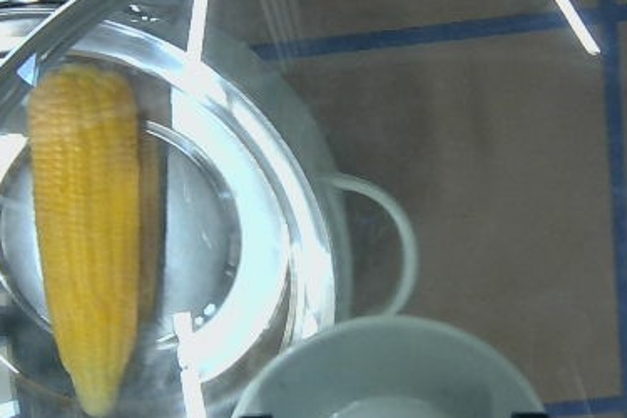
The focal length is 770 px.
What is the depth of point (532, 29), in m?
0.453
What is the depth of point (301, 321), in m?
0.336
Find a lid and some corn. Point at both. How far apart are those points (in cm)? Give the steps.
Lid: at (621, 211), depth ≈ 45.5 cm
Corn: at (82, 104), depth ≈ 31.0 cm
Offset in the image plane ≈ 27.3 cm
Depth offset = 45.5 - 31.0 = 14.5 cm
Total distance = √(offset in the image plane² + depth offset²) = √(27.3² + 14.5²) = 30.9 cm
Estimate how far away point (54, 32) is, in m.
0.186
